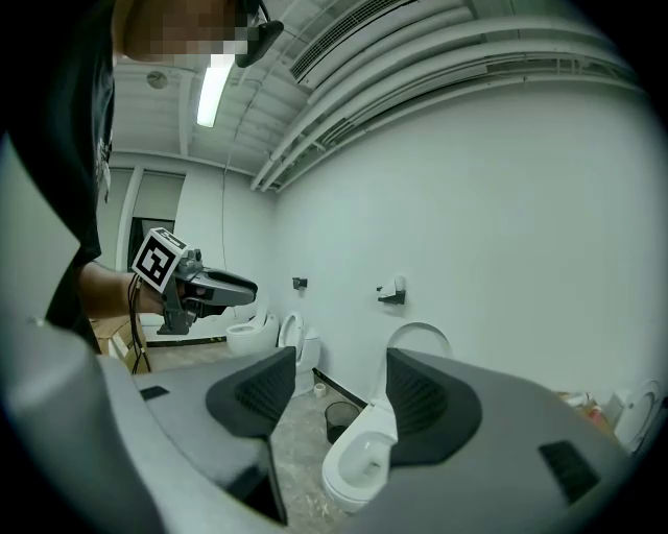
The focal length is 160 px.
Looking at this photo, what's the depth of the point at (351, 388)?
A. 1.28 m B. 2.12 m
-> A
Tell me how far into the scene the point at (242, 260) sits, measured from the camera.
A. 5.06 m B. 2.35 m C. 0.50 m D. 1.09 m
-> B
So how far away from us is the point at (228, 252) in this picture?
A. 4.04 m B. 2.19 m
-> B
